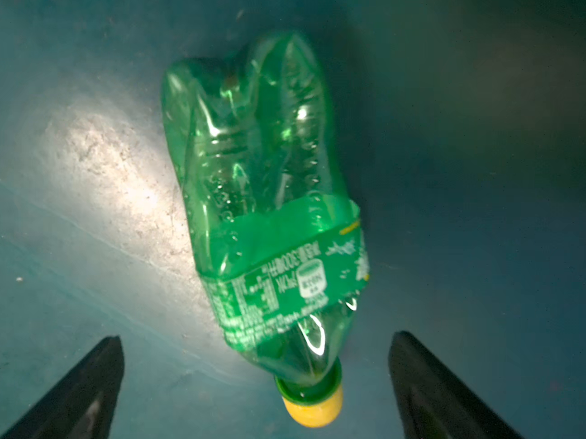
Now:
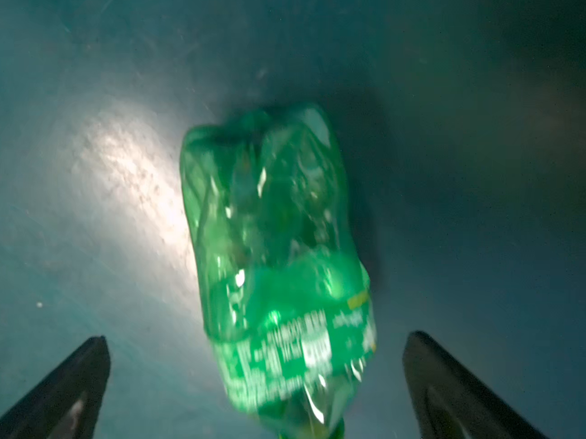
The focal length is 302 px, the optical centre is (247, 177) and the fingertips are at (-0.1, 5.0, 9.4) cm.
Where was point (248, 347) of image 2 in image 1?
[243, 283]
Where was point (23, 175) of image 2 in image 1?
out of view
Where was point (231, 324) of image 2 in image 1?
[224, 259]
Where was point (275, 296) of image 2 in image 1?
[267, 231]
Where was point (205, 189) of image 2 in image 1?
[190, 115]
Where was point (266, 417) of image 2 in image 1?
[264, 357]
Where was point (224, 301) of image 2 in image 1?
[215, 238]
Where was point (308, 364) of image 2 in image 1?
[304, 297]
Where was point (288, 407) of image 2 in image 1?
[285, 348]
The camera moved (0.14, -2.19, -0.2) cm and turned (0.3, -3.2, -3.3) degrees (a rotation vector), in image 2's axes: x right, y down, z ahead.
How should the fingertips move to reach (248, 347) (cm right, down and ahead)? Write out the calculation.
Same point in image 1: (243, 283)
Lens distortion: small
Without the rotation = (243, 283) rotated by (-0.3, 3.2, 3.3) degrees = (254, 285)
Shift in y = 285 - 347 = -62 px
Pixels from centre = 285 - 177 = 108 px
Depth = (focal length · move down - pixels from centre · move ahead) / shift = (302 · (-2.19) - 108 · (-0.2)) / (-62) = (-661.38 - (-21.6)) / (-62) = -639.78 / (-62) = 10.3 cm
Right of the camera ≈ 0.0 cm
Down from the camera ≈ 5.4 cm
From the fingertips = (right, down, depth) - fingertips = (0.0, 5.4, 10.3) - (-0.1, 5.0, 9.4) = (0.1, 0.4, 0.9) cm
Between the fingers? maybe
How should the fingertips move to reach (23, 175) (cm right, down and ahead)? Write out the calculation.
Same point in image 1: out of view, so can't triangulate
Estimated depth ≈ 15.4 cm
Right of the camera = (x - centre x) · depth / focal length = (23 - 247) · 15.4 / 302 = -11.4 cm
Down from the camera = (y - centre y) · depth / focal length = (175 - 177) · 15.4 / 302 = -0.1 cm
From the fingertips = (right, down, depth) - fingertips = (-11.4, -0.1, 15.4) - (-0.1, 5.0, 9.4) = (-11.3, -5.1, 6.0) cm
Between the fingers? no
